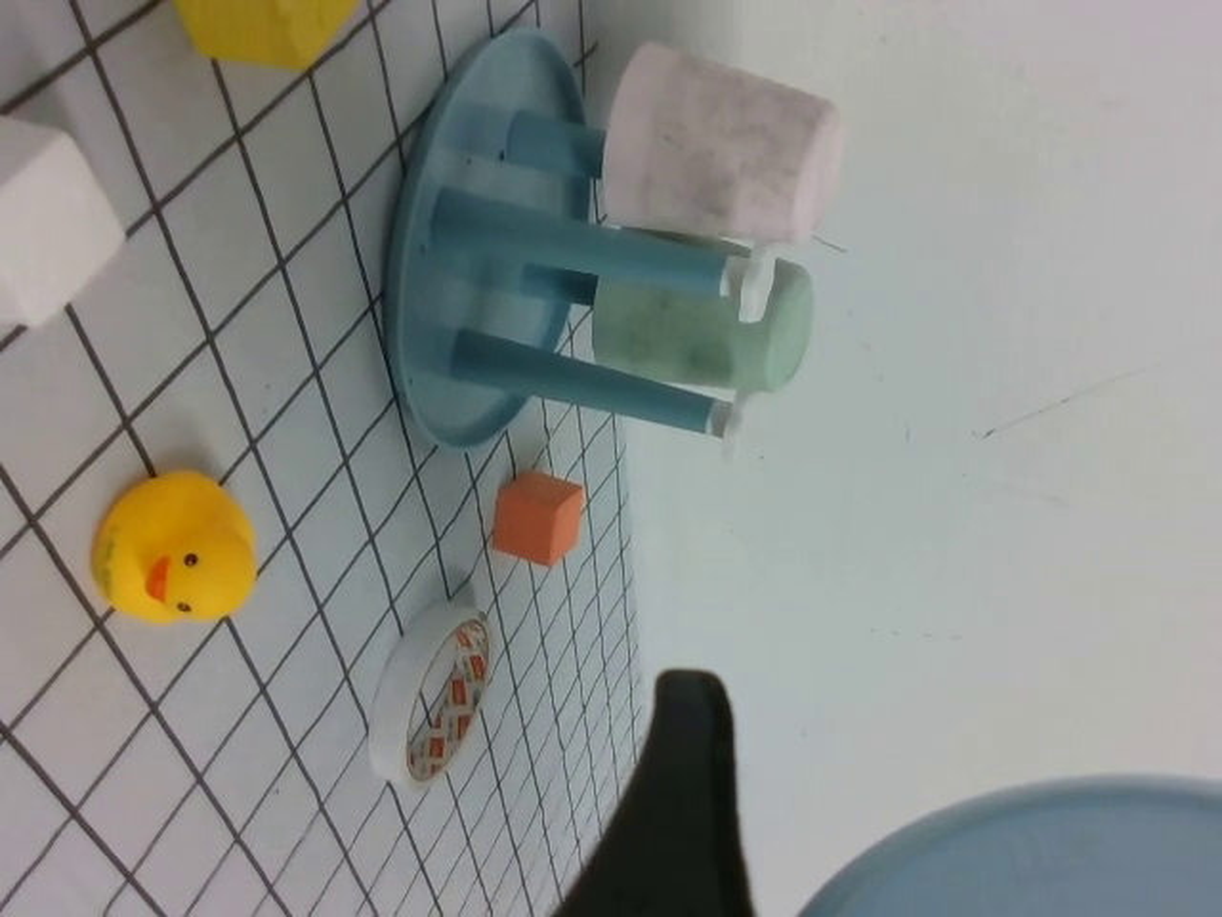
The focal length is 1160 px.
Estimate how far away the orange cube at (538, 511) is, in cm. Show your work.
Actual span ~ 4.8 cm
Opposite edges: (525, 561), (549, 476)
Apparent span = sqrt((549 - 525)**2 + (561 - 476)**2) = 88 px
Depth = focal length * actual span / apparent span = 1160 * 4.8 / 88 = 63.3 cm
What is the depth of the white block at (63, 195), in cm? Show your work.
Actual span ~ 4.0 cm
Opposite edges: (63, 132), (63, 308)
Apparent span = 308 - 132 = 176 px
Depth = focal length * actual span / apparent span = 1160 * 4.0 / 176 = 26.4 cm
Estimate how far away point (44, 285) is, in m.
0.269
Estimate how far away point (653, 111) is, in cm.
47.9
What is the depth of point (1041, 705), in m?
0.849
